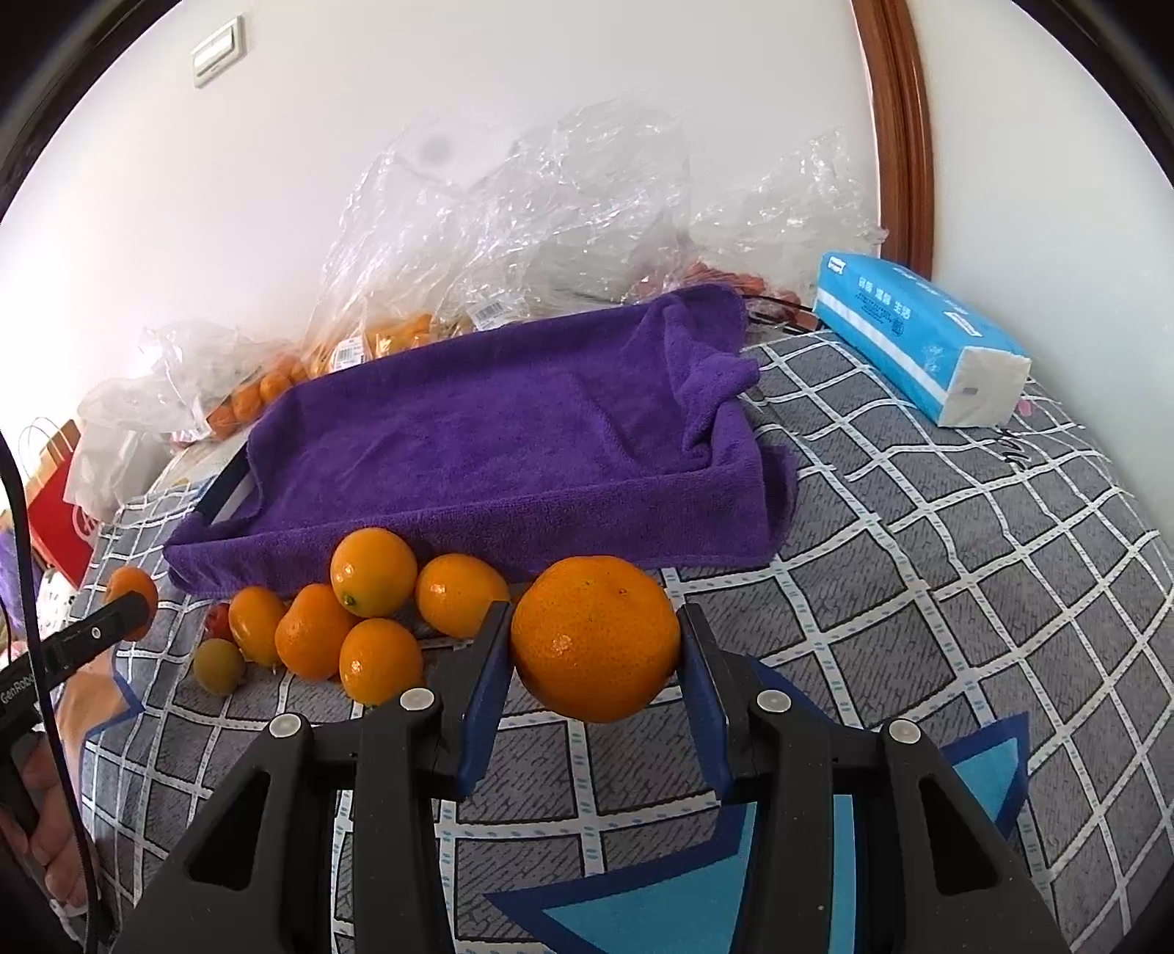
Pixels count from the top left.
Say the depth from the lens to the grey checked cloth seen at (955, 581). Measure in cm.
13.4
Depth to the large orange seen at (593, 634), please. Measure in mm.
93
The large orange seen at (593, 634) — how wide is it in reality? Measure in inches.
1.5
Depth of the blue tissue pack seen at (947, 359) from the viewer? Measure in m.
0.179
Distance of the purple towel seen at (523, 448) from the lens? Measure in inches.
9.6
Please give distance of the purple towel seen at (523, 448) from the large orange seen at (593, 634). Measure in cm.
16.6
